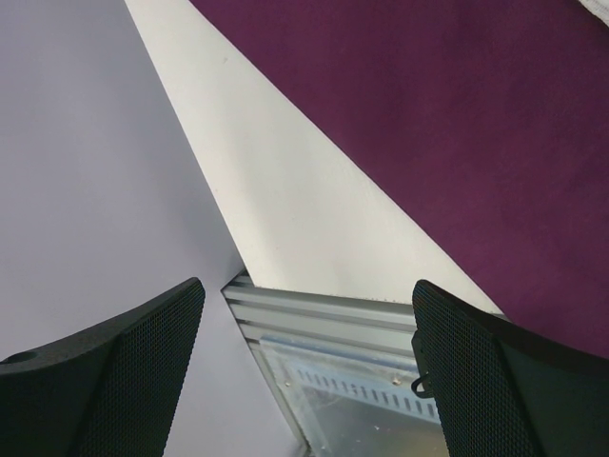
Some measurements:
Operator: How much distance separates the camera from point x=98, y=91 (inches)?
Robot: 11 in
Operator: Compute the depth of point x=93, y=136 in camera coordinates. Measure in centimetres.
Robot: 29 cm
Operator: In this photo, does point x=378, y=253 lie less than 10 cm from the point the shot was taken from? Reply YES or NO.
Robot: NO
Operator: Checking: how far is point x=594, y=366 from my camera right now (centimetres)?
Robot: 6 cm
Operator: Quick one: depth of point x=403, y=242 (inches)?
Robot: 10 in
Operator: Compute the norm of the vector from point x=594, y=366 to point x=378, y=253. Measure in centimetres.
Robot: 21 cm
